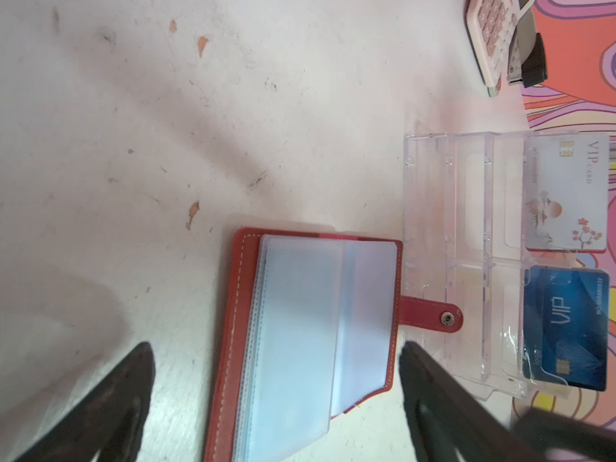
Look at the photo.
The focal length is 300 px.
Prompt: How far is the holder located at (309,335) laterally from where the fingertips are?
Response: 0.7 inches to the right

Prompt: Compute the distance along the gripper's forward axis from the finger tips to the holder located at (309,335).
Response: 2.0 inches

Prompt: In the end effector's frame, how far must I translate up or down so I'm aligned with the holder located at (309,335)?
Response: 2.0 inches down

